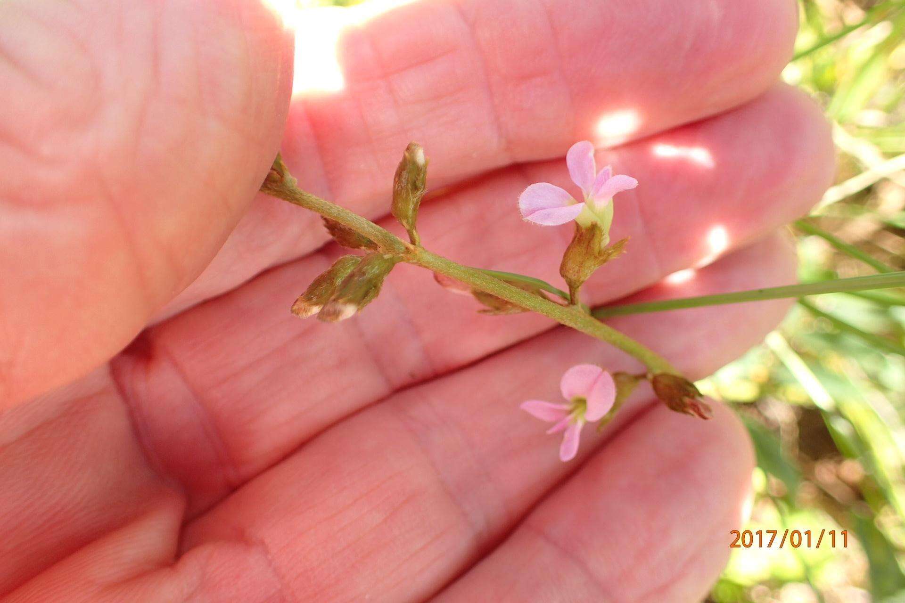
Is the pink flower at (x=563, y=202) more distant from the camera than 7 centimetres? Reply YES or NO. YES.
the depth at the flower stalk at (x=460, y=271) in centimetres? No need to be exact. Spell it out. Ten centimetres.
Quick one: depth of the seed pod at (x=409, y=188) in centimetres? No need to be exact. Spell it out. Ten centimetres.
